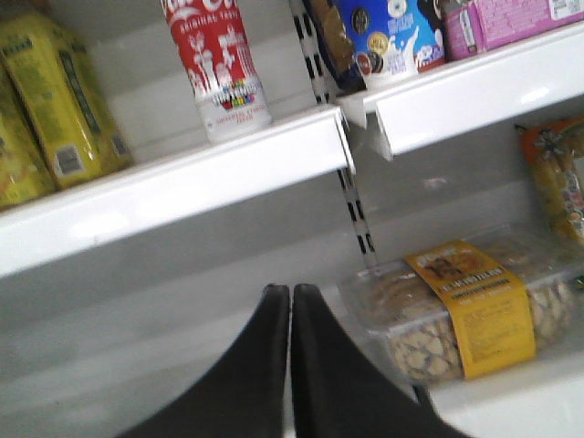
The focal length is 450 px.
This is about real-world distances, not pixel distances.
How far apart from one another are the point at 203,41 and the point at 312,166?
12.8cm

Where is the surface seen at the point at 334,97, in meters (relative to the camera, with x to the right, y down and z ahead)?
(0.051, -0.139, 0.581)

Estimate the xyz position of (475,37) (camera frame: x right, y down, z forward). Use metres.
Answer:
(0.121, -0.111, 0.302)

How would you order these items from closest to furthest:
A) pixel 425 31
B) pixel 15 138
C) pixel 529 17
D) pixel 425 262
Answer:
pixel 529 17
pixel 425 31
pixel 15 138
pixel 425 262

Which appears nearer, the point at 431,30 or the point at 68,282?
the point at 431,30

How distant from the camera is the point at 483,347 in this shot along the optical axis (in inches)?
16.85

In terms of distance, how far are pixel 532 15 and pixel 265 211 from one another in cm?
40.7

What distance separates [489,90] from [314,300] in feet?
0.536

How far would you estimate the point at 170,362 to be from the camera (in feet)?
2.264

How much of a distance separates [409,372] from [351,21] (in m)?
0.335

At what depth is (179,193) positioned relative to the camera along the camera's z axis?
0.851ft

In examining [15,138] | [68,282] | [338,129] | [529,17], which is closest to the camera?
[338,129]

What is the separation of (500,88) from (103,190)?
0.222 m

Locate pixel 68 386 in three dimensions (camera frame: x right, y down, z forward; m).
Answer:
(-0.357, 0.288, 0.712)

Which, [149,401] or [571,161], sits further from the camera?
[149,401]

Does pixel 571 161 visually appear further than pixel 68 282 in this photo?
No

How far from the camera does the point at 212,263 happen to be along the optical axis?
0.652m

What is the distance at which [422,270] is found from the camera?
1.636 ft

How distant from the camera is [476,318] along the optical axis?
0.416 m

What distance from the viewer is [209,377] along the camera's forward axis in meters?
0.074

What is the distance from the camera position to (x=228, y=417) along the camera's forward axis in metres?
0.061

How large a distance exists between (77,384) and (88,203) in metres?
0.573

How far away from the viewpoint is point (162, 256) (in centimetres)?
65.3
